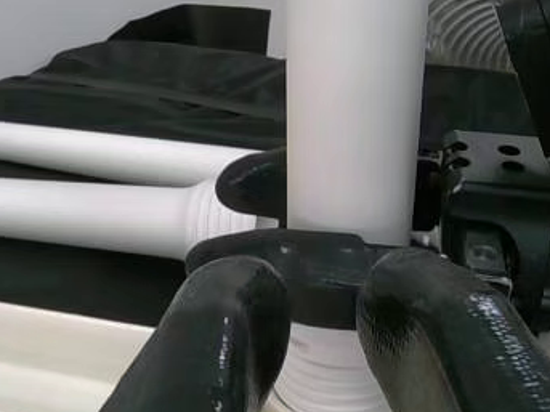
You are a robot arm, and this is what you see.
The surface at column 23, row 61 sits 67cm from the camera.
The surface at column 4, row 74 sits 65cm from the camera.
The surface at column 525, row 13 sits 16cm from the camera.
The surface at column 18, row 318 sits 26cm from the camera.
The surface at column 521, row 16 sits 16cm from the camera.
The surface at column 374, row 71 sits 18cm from the camera.
